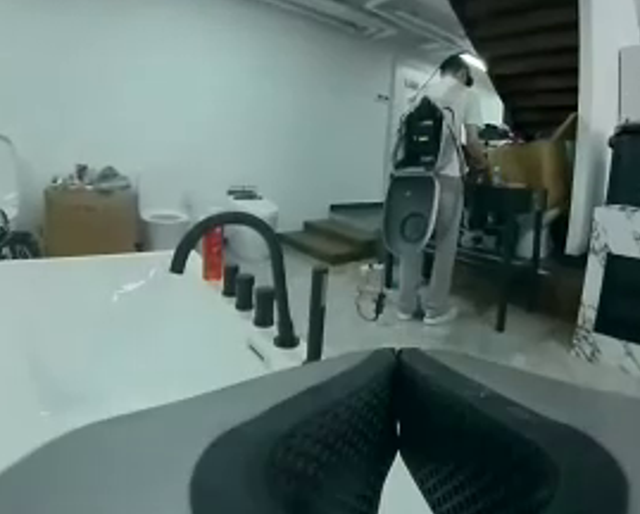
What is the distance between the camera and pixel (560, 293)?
2.91 m or so.
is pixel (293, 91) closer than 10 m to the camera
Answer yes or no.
Yes.
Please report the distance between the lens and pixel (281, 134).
I'd estimate 4.90 m.
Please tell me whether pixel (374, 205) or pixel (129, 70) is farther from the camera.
Probably pixel (374, 205).
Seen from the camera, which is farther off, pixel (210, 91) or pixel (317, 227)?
That's pixel (317, 227).
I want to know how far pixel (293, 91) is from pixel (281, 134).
Estimated: 0.65 m.
